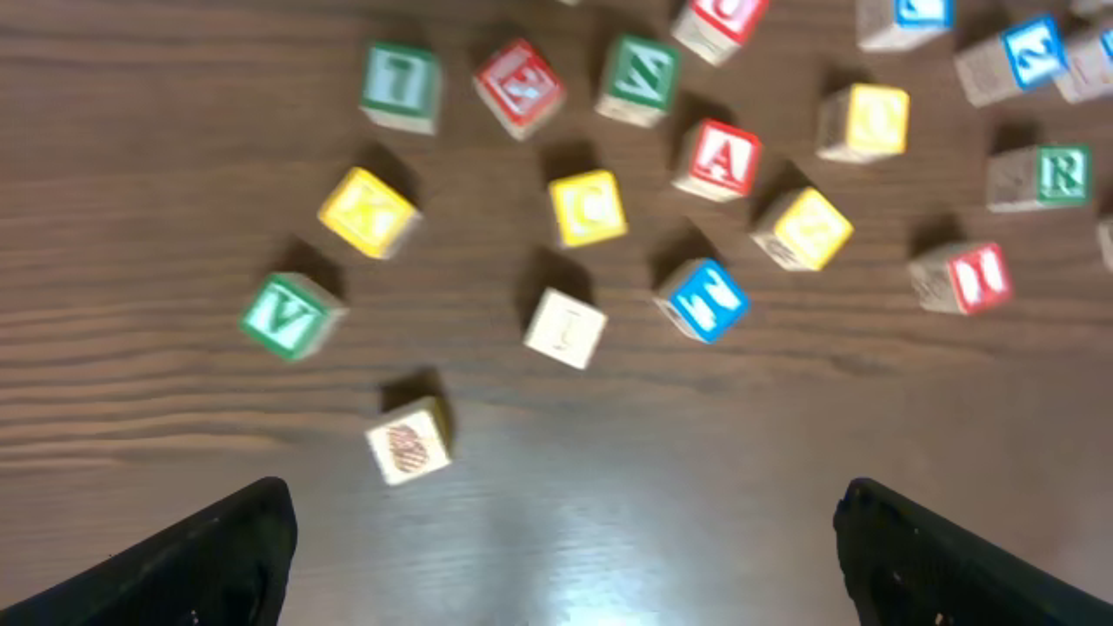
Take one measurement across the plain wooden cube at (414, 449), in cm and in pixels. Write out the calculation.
Physical size ≈ 3.3 cm
Opposite edges: (398, 408), (424, 473)
Size in pixels = √((424 - 398)² + (473 - 408)²) = 70 px
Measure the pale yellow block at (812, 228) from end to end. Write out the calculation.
Physical size ≈ 3.2 cm
Opposite edges: (790, 206), (834, 251)
Size in pixels = √((834 - 790)² + (251 - 206)²) = 63 px
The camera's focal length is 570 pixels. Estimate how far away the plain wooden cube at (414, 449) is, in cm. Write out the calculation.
Distance = focal length × physical size / size in pixels = 570 × 3.3 / 70 = 26.9 cm
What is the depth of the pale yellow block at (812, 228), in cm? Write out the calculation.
Distance = focal length × physical size / size in pixels = 570 × 3.2 / 63 = 29.0 cm
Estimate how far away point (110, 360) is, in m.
0.28
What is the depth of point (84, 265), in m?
0.27
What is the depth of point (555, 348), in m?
0.27
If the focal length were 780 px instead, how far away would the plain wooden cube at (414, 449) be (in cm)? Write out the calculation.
Distance = focal length × physical size / size in pixels = 780 × 3.3 / 70 = 36.8 cm
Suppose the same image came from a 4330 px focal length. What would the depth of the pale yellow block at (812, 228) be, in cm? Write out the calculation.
Distance = focal length × physical size / size in pixels = 4330 × 3.2 / 63 = 219.9 cm
